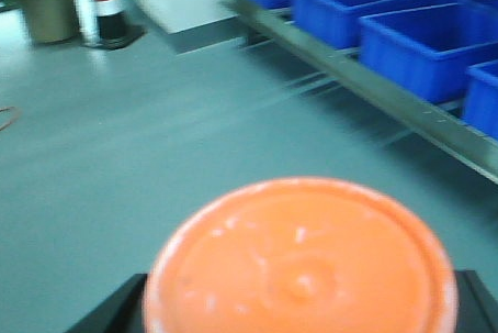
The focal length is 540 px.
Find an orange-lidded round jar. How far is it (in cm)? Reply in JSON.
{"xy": [300, 288], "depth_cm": 9.0}
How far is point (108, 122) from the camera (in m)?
2.092
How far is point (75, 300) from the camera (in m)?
1.459
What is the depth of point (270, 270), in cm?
9.3
